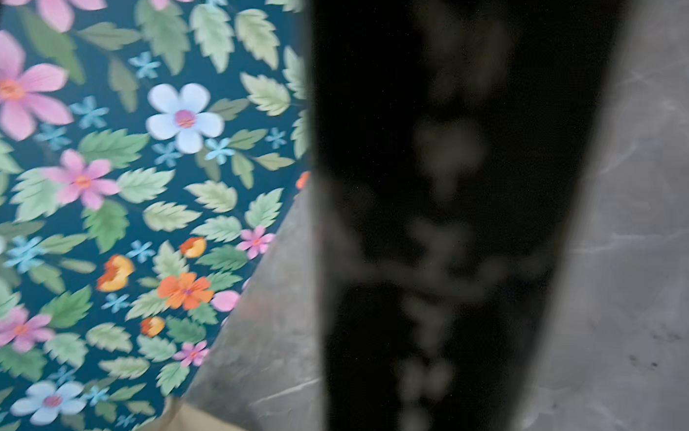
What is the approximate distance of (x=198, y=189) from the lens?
50.7 centimetres

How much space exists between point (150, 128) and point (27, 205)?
0.558ft

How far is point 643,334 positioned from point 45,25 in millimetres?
568

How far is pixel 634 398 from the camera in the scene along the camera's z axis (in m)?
0.160

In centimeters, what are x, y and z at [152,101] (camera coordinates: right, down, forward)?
(-24.2, -13.3, 43.8)

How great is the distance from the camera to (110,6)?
0.383 metres

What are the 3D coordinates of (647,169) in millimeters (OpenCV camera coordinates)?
(184, -26, 191)

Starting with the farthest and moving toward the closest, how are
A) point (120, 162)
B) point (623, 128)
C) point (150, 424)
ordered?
point (120, 162), point (150, 424), point (623, 128)

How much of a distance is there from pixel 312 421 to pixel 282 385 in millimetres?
74

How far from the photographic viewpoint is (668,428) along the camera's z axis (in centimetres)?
14.7

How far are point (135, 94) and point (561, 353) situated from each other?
0.505m

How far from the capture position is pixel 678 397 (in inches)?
5.83

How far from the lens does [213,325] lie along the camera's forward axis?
2.016ft

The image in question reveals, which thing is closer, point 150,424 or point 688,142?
point 688,142

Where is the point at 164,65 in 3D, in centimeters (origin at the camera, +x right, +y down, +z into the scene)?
(-22.1, -17.1, 42.7)

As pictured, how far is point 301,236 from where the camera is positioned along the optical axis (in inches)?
19.10

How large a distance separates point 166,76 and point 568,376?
19.70 inches

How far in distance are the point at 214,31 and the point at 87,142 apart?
0.203 metres

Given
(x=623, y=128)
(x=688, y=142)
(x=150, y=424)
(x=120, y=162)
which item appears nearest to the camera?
(x=688, y=142)

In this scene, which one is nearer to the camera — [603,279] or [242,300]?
[603,279]

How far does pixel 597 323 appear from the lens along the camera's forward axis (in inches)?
7.23

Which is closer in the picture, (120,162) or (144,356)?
(120,162)

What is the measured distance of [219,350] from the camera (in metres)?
0.569
